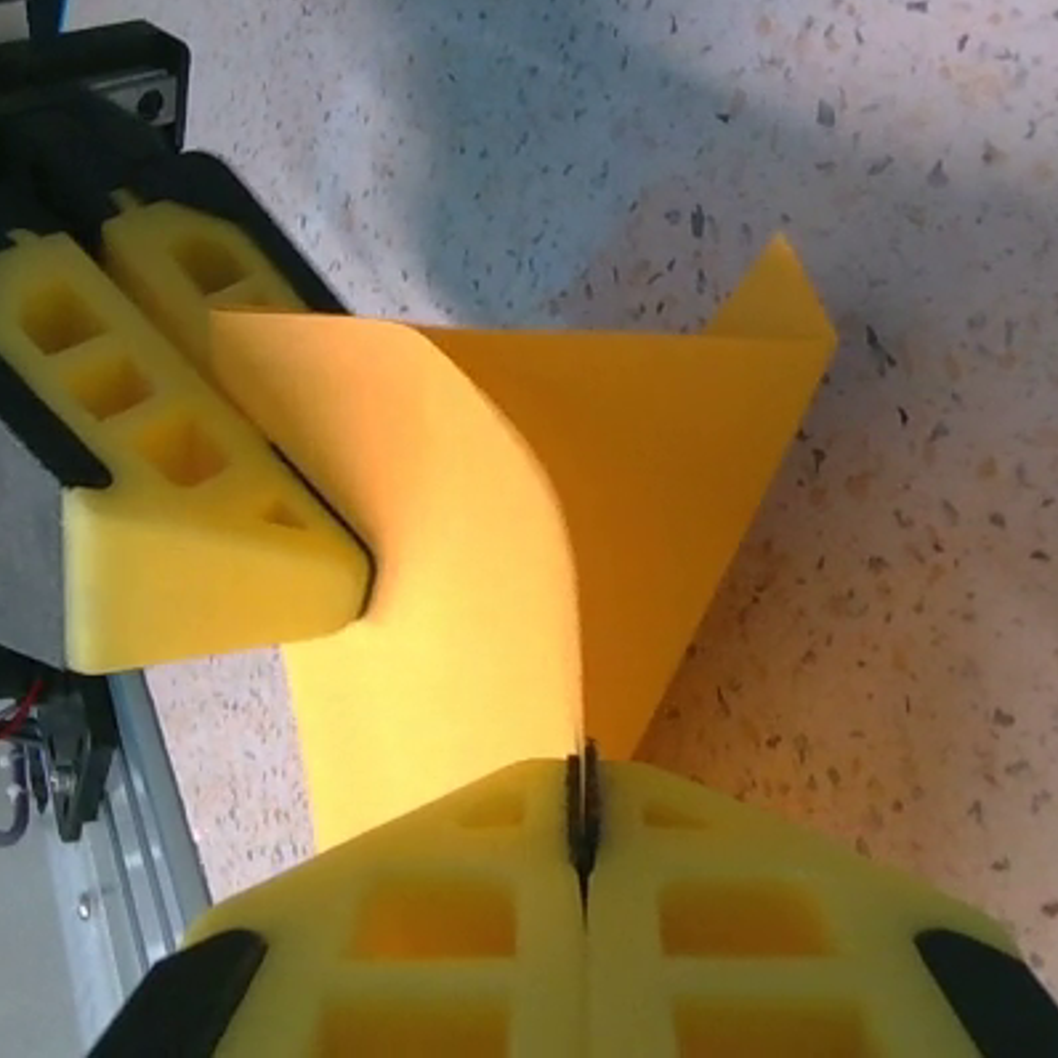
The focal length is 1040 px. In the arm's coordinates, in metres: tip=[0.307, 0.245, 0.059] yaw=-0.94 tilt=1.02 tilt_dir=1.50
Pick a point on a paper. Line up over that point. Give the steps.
Paper: at (649, 450)
Spot straight below the gripper: (923, 747)
Offset right in the image ≈ -0.013 m
Offset up in the image ≈ 0.035 m
Image right, in the arm's axes = (cos(yaw), sin(yaw)) = (cos(-0.94), sin(-0.94)) = (0.590, -0.808)
Image up, in the arm's axes = (-sin(yaw), cos(yaw)) = (0.808, 0.590)
Move = offset right × image right + offset up × image up = -0.013 × (0.590, -0.808) + 0.035 × (0.808, 0.590) = (0.021, 0.031) m
Target = tip + move = (0.307, 0.245) + (0.021, 0.031) = (0.328, 0.276) m
Distance to move = √(0.021² + 0.031²) = 0.037 m
Lined up to begin with (within 0.02 m)? 0.037 ≥ 0.02, so no
